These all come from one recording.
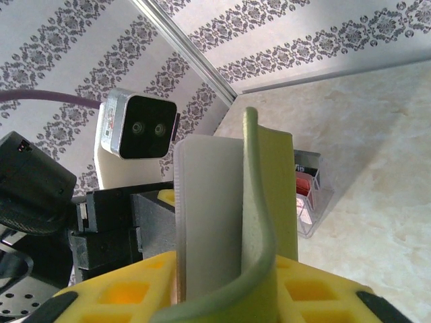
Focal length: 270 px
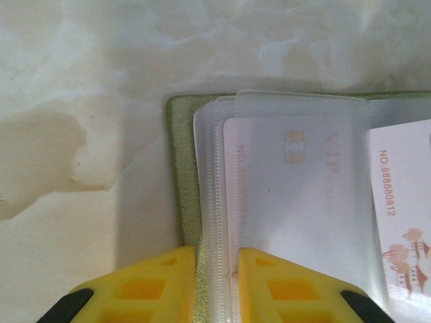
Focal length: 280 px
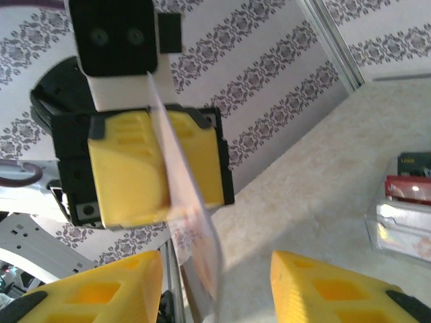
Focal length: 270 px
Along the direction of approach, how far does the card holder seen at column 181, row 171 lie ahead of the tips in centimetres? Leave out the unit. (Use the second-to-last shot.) 1.3
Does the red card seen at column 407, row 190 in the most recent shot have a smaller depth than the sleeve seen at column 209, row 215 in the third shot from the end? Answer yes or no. No
